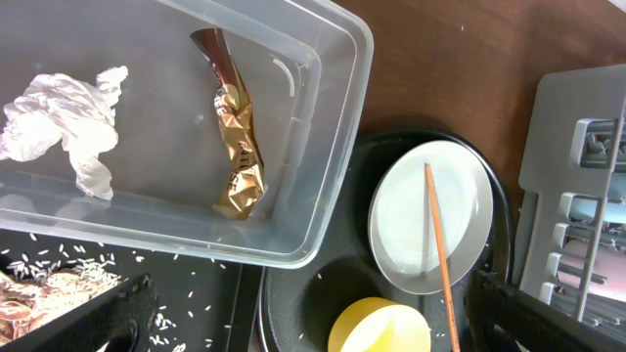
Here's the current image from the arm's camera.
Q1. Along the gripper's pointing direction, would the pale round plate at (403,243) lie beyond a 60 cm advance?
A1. no

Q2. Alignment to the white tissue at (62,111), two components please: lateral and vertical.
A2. left 16.7 cm; up 1.9 cm

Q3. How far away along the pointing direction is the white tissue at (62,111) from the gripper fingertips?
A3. 13.6 cm

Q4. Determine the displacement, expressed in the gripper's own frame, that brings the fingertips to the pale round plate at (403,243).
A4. right 11.0 cm; down 17.1 cm; forward 24.1 cm

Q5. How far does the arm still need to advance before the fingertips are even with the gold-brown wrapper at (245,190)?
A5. 17.3 cm

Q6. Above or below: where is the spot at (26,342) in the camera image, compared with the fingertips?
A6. below

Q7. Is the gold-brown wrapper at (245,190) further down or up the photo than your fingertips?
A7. up

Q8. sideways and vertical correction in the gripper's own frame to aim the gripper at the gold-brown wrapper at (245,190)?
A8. left 5.9 cm; down 6.0 cm

